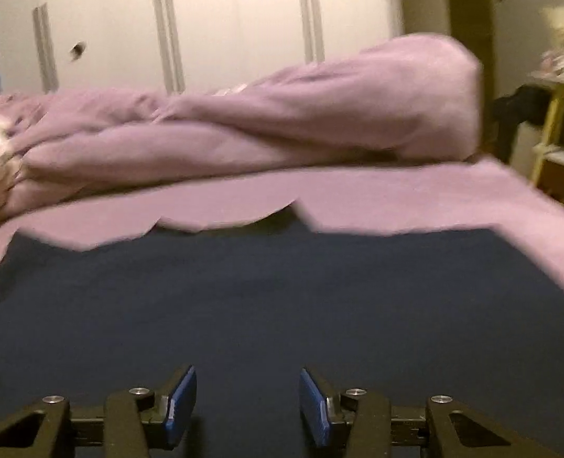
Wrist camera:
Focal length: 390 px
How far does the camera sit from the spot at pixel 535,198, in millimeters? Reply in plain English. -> Looking through the camera, the spot at pixel 535,198 is about 540 mm away.
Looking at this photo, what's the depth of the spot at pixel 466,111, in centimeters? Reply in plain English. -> Looking through the camera, the spot at pixel 466,111 is about 66.8 cm away.
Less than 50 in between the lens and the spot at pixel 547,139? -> no
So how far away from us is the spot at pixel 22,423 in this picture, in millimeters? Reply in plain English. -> The depth of the spot at pixel 22,423 is 66 mm.
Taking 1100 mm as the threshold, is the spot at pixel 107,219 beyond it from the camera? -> no
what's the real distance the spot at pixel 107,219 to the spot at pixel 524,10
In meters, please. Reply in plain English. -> The spot at pixel 107,219 and the spot at pixel 524,10 sit about 2.835 m from each other.
